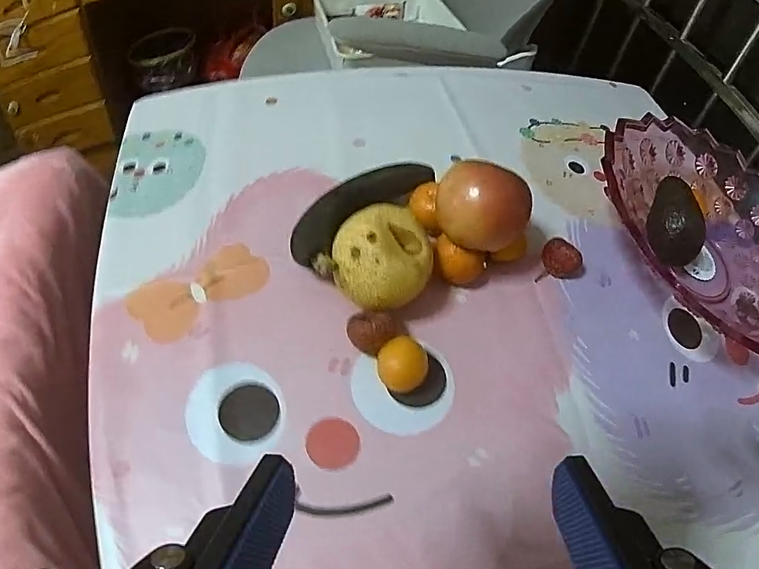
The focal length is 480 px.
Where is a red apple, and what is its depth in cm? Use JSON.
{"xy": [487, 204], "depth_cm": 29.6}
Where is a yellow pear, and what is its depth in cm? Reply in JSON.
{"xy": [384, 258], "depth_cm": 28.6}
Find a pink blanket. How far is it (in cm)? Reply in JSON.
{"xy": [10, 322], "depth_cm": 41.6}
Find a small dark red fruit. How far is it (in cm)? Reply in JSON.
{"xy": [370, 330], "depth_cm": 30.3}
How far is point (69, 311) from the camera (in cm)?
50.5
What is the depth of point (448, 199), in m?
0.303
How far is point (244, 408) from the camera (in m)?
0.293
